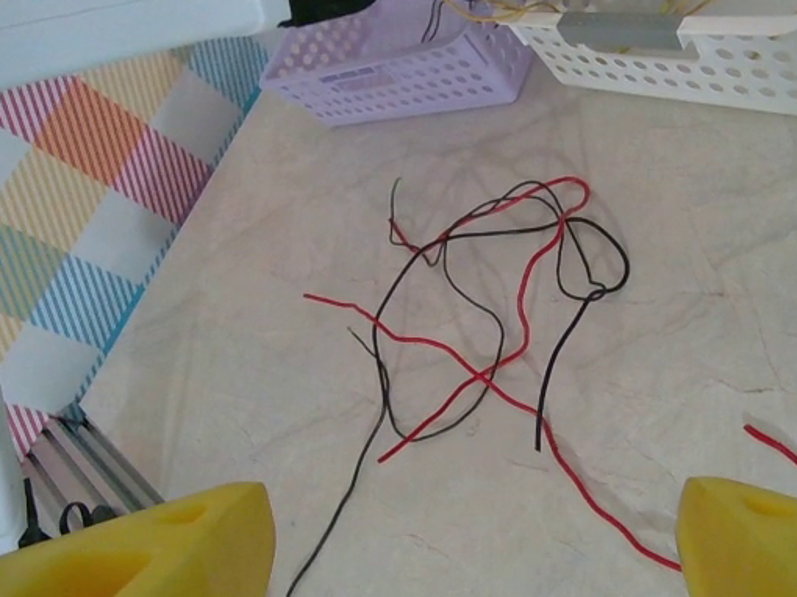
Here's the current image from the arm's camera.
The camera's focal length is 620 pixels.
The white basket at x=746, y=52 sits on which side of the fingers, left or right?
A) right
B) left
A
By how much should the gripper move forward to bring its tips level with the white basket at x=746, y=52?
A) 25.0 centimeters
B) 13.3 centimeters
A
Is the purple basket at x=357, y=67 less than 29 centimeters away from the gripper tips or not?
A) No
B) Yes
A
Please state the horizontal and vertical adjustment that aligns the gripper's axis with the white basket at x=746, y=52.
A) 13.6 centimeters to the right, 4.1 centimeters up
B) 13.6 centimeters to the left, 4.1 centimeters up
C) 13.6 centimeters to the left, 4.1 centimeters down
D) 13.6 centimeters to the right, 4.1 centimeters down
A
